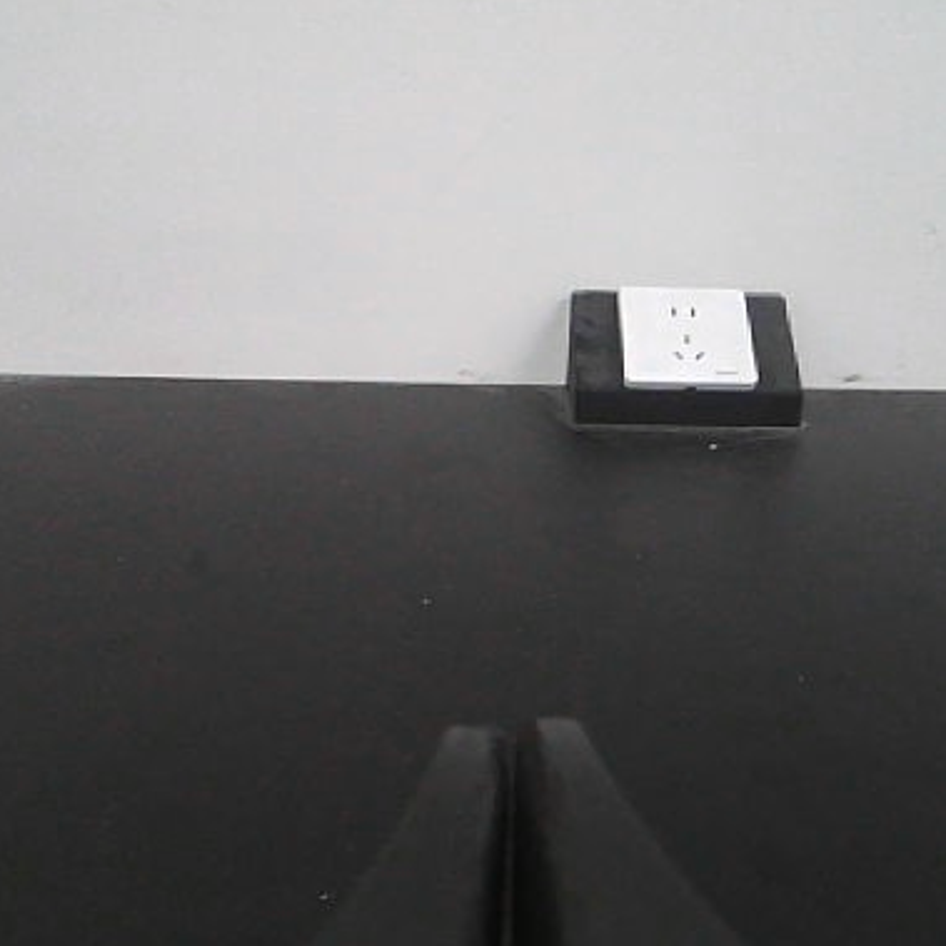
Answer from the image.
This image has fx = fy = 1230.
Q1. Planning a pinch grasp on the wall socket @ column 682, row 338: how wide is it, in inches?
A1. It's about 3.3 inches across.

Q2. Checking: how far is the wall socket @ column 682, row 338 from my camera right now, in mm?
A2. Somewhere near 808 millimetres.

